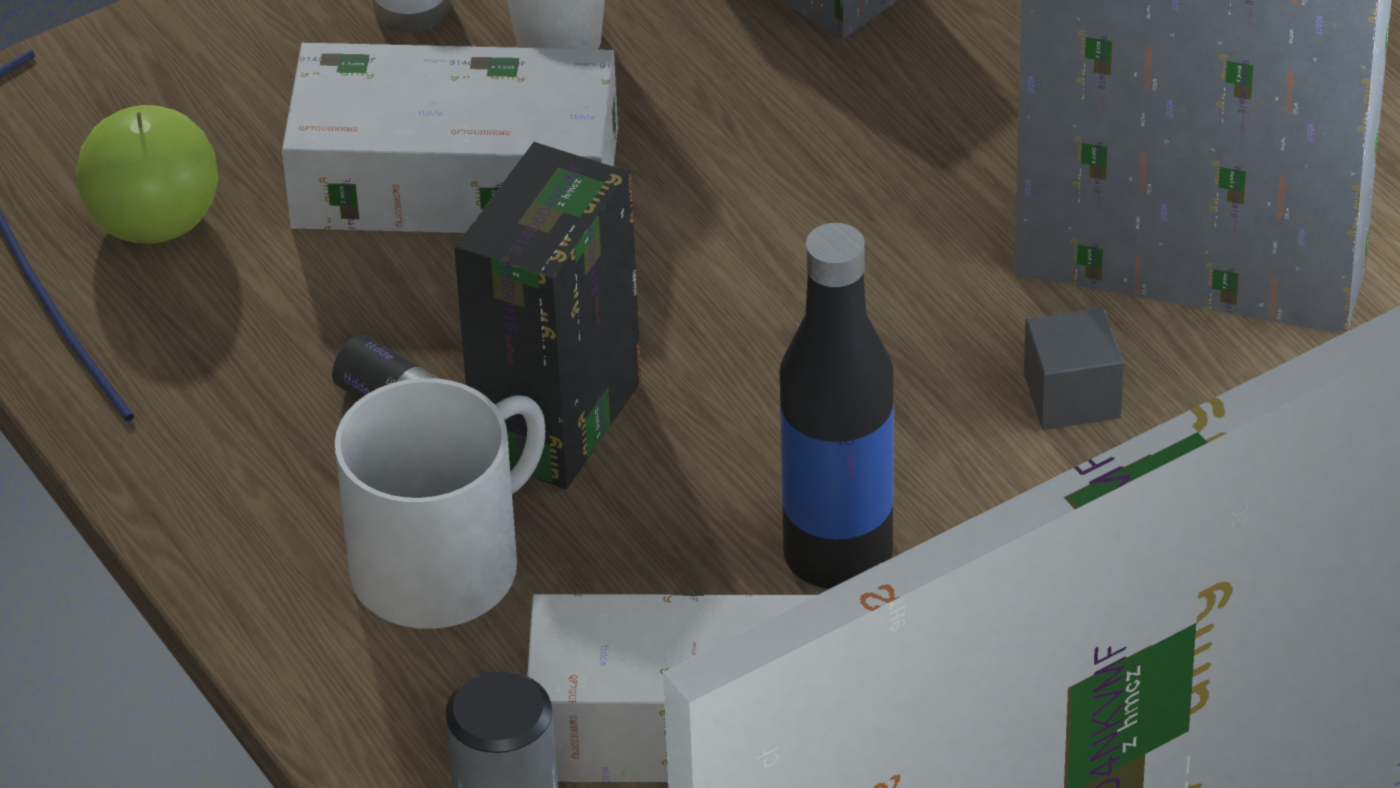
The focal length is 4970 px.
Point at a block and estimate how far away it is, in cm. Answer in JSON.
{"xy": [1073, 368], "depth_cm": 274.6}
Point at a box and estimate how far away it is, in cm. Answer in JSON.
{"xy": [553, 303], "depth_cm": 265.0}
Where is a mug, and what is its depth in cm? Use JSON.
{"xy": [432, 499], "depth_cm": 261.3}
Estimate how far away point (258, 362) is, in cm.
283.0
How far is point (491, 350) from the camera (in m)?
2.70
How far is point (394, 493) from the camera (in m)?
2.73
